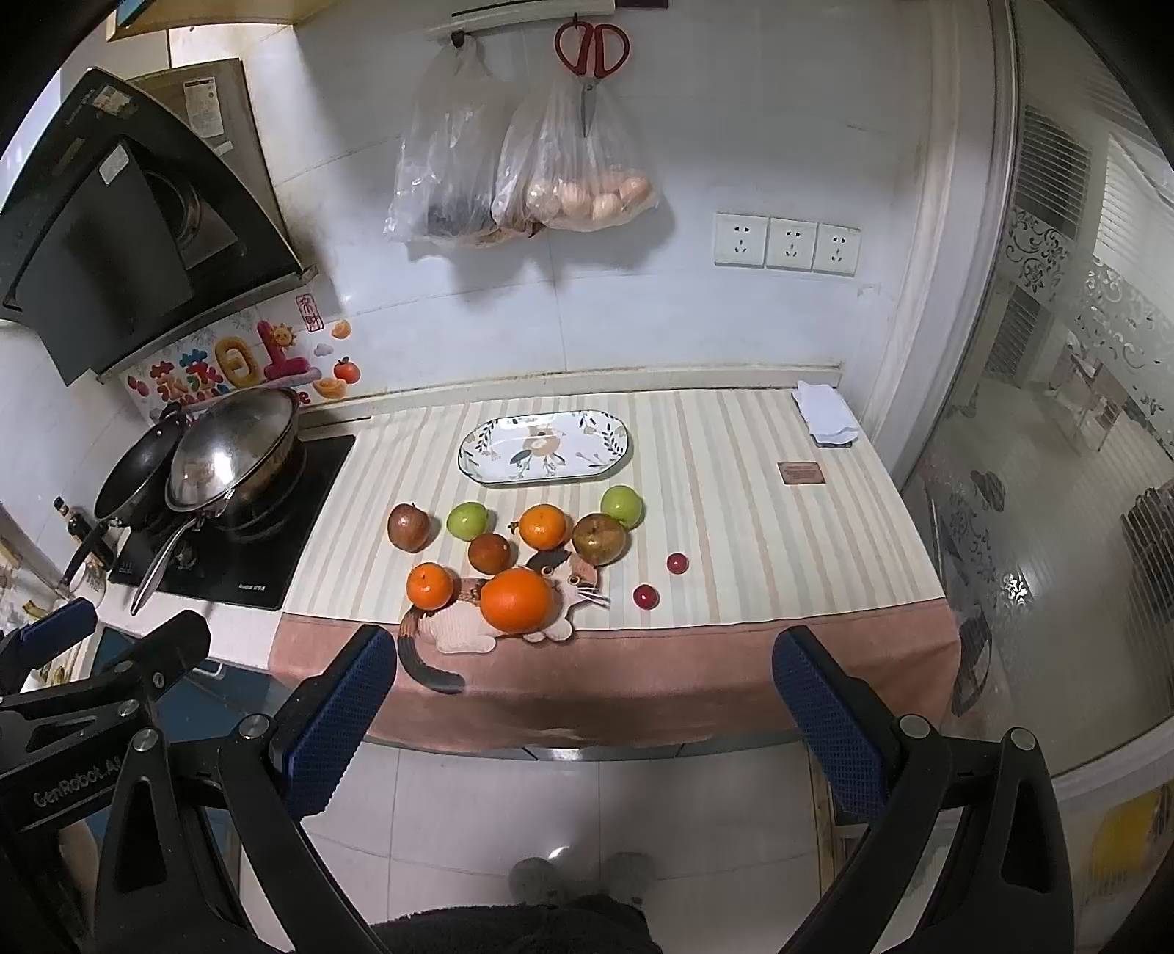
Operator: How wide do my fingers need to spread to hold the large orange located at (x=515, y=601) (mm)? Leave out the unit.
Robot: 84
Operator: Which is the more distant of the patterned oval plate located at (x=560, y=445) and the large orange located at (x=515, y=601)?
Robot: patterned oval plate
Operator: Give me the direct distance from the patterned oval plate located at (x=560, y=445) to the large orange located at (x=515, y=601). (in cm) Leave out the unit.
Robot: 32
